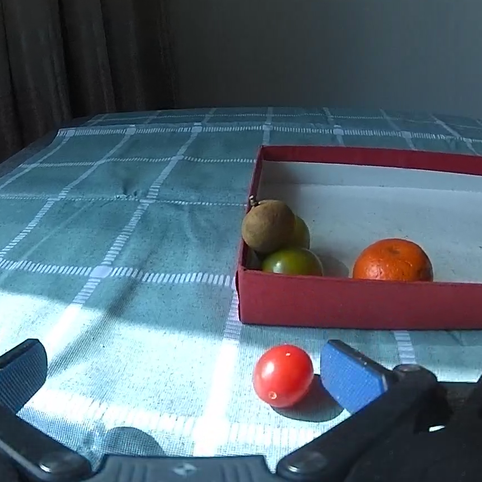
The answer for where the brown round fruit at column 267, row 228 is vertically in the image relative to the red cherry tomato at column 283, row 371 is up.
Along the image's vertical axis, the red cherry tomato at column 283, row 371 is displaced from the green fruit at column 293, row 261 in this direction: down.
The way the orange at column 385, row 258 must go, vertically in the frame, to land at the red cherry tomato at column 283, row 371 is down.
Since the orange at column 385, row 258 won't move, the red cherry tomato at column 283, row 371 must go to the right in the image to meet it.
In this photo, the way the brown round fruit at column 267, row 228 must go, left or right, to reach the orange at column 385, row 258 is right.
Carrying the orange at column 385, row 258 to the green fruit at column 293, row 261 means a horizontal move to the left in the frame.
